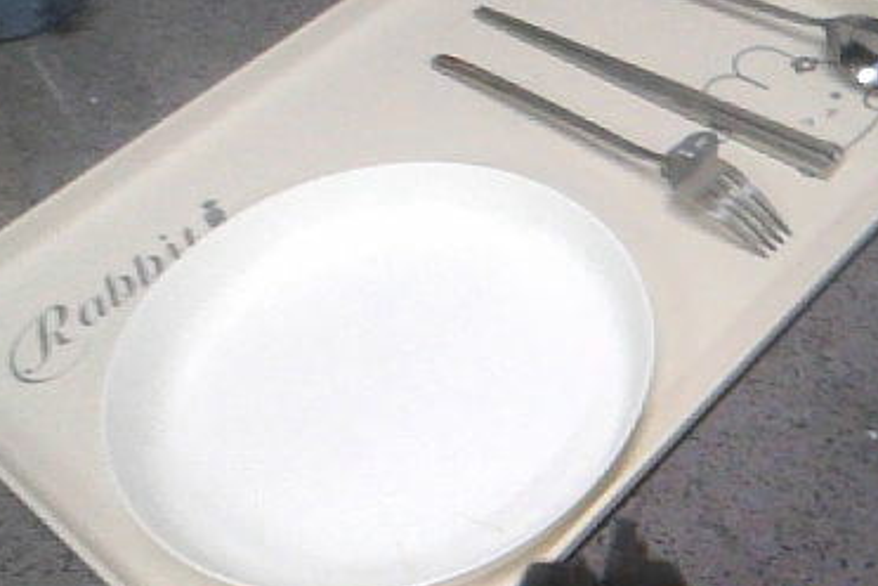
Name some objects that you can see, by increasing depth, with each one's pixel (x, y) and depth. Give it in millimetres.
1. silver fork: [702, 183]; 451 mm
2. silver knife: [815, 157]; 454 mm

